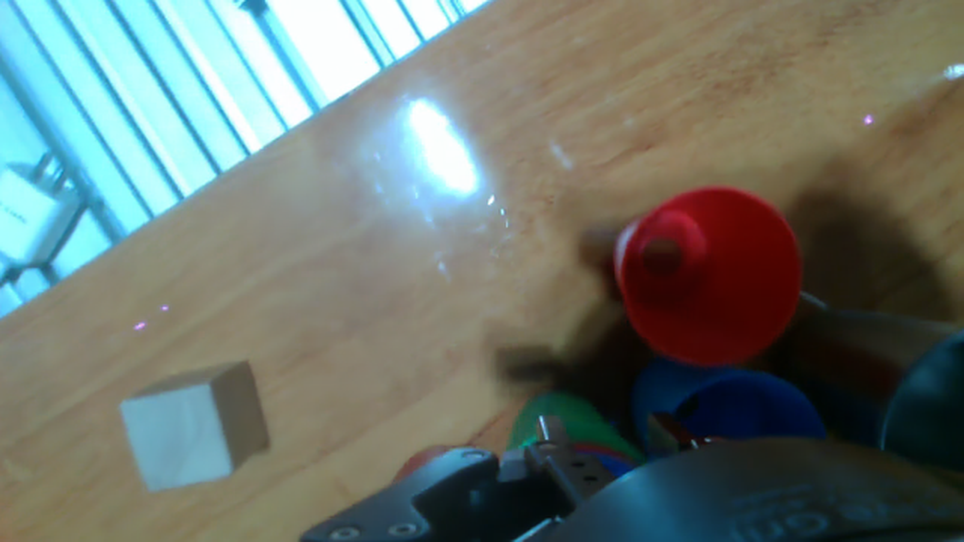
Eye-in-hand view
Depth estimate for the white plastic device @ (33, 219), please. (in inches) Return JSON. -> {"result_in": 14.2}
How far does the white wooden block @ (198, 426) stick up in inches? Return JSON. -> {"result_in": 2.1}
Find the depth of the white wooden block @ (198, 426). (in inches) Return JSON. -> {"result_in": 13.5}
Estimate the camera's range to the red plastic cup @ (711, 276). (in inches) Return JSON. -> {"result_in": 14.6}
